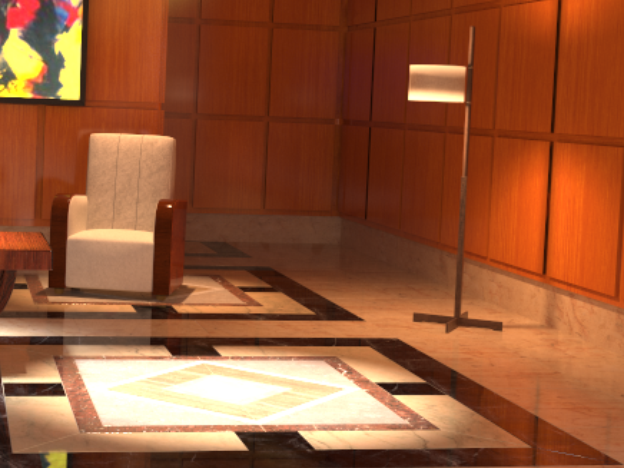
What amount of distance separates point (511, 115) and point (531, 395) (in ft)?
8.65

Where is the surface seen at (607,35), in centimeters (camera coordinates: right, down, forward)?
(151, -103, 664)

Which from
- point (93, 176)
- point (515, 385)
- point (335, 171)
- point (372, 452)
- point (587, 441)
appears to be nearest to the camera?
point (372, 452)

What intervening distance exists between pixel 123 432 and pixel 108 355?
136 centimetres

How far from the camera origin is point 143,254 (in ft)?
24.4

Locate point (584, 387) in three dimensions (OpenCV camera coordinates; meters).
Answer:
(1.19, 0.67, 5.75)

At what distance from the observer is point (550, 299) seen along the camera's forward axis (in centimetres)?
734

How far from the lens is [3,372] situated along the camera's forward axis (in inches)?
210

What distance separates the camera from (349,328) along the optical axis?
22.7ft

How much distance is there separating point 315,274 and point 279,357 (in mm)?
3080

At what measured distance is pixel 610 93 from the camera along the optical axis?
260 inches

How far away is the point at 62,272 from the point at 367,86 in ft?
12.4

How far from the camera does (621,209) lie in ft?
21.4

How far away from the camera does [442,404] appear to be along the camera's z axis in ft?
17.2

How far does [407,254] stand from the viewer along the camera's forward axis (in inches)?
377

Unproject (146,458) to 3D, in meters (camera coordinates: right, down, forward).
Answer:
(-0.55, 0.74, 4.19)

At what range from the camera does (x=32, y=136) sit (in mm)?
8187

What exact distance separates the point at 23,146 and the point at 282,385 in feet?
11.5

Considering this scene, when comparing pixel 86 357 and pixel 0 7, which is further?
pixel 0 7

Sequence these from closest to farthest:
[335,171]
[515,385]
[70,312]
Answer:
[515,385]
[70,312]
[335,171]

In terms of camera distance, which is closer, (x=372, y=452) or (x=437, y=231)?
(x=372, y=452)

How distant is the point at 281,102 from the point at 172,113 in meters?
0.95
